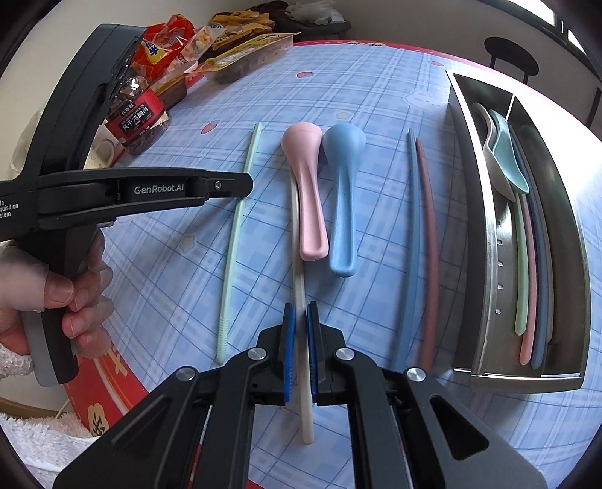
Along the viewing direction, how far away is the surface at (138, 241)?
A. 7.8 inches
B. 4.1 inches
A
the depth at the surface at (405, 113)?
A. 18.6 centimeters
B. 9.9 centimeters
A
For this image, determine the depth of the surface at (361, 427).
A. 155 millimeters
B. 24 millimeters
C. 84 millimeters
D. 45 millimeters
D
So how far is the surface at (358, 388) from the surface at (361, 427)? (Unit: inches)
0.6 inches
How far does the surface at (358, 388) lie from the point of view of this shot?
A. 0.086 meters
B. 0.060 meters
B
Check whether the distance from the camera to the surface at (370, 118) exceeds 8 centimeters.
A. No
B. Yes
B
